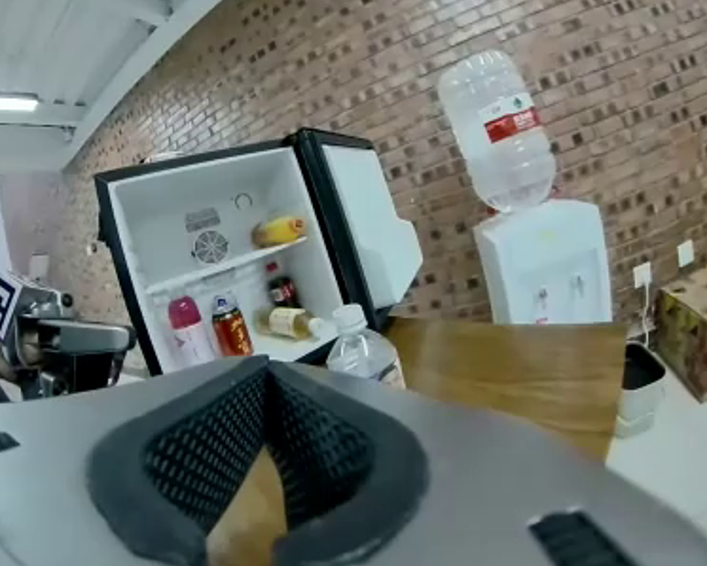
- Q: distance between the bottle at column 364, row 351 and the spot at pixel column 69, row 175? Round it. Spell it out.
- three hundred seventy-three centimetres
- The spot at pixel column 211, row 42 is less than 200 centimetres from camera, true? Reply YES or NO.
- YES
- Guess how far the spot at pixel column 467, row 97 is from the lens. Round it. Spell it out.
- seventy-two centimetres
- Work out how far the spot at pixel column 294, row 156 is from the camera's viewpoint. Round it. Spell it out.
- fifty-seven centimetres
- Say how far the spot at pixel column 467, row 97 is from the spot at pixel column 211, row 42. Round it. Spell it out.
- one hundred fifty-two centimetres
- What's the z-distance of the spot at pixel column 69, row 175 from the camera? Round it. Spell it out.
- two hundred centimetres
